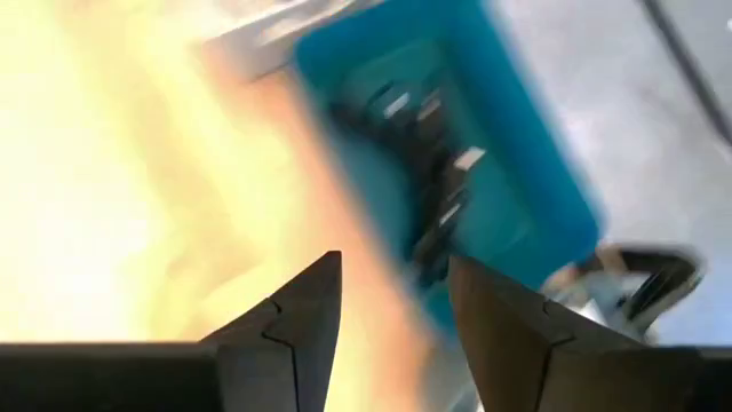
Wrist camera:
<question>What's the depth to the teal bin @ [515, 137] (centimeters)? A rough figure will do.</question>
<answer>about 25 centimeters</answer>
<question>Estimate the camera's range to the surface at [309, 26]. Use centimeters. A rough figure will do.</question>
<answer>about 20 centimeters</answer>
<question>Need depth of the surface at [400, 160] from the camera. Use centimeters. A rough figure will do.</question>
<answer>about 26 centimeters</answer>
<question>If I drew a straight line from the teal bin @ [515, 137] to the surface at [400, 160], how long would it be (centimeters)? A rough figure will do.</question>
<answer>about 8 centimeters</answer>
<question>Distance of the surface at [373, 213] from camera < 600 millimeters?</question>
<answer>yep</answer>
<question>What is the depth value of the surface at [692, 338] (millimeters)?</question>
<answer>about 1220 millimeters</answer>
